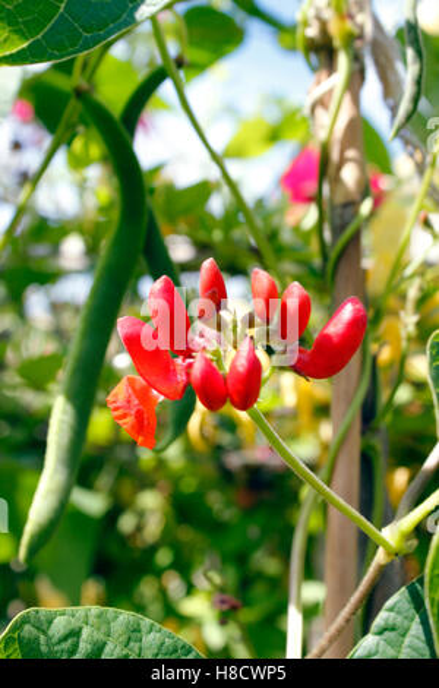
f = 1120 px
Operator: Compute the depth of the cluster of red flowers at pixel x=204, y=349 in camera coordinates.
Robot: Somewhere near 22.2cm.
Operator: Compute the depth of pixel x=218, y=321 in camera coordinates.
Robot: Somewhere near 22.5cm.
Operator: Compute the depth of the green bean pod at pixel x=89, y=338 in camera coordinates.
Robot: Somewhere near 28.8cm.
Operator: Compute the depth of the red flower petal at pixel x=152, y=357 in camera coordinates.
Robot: Somewhere near 21.6cm.
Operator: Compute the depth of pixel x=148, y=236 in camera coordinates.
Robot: Somewhere near 31.2cm.
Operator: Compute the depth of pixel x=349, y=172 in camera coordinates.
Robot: Somewhere near 30.7cm.
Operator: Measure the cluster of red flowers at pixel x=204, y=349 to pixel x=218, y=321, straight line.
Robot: About 0.7cm.
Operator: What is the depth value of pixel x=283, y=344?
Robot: Approximately 22.4cm.
